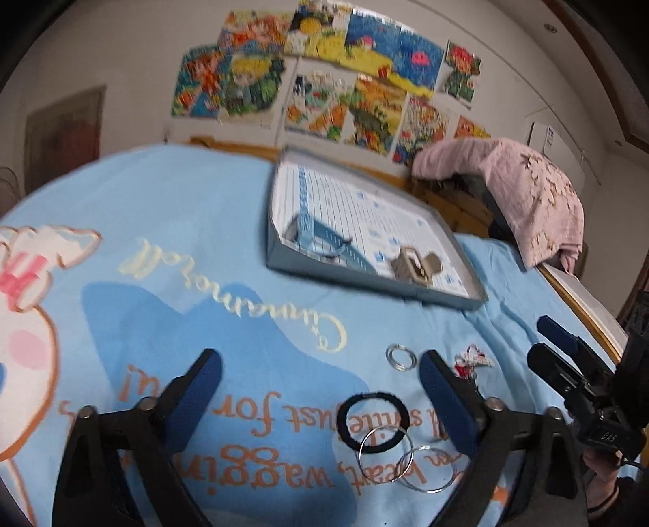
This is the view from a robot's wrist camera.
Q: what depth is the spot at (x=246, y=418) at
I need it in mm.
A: Around 122 mm.
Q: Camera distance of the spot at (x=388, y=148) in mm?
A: Depth: 1054 mm.
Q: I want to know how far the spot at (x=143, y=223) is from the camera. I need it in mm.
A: The spot at (x=143, y=223) sits about 172 mm away.
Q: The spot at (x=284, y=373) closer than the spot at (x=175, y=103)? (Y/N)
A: Y.
